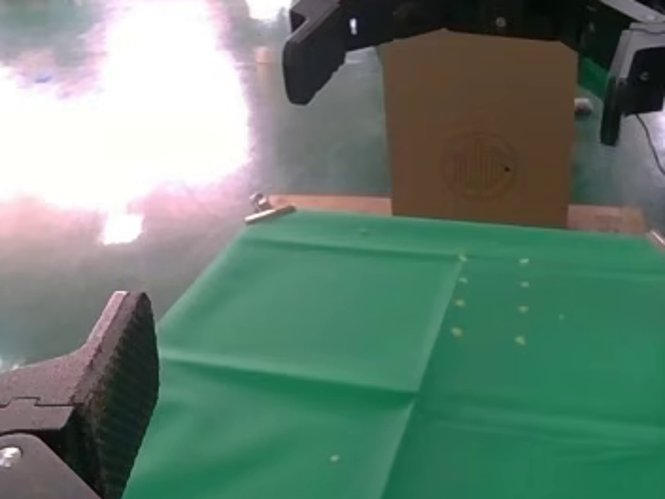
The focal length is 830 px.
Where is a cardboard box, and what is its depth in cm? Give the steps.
Location: (477, 87)
Endpoints: (386, 120), (572, 135)
Span in the image = sqrt((572 - 386)^2 + (135 - 120)^2) = 187 px
Physical span ≈ 38.7 cm
Distance from the camera = focal length * physical span / span in the image = 830 * 38.7 / 187 = 171.8 cm
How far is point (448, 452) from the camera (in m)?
0.76
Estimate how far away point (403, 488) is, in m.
0.73
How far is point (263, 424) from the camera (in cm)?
80.2
